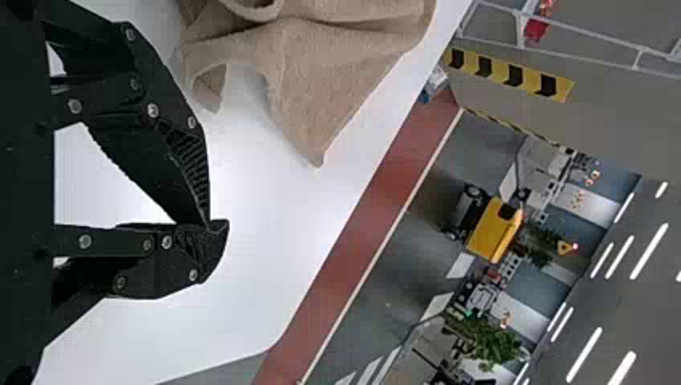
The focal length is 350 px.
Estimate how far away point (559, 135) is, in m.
2.378
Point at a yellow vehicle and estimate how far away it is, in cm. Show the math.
Pixel: (485, 220)
Edge pixels: (469, 250), (497, 198)
Size in the image = sqrt((497 - 469)**2 + (250 - 198)**2) = 59 px
True size ~ 72.7 cm
Distance = focal length * true size / size in the image = 350 * 72.7 / 59 = 431.3 cm
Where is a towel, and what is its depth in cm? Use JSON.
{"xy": [322, 45], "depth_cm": 36.1}
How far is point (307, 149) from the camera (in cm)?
41.7
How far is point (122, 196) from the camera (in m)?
0.277
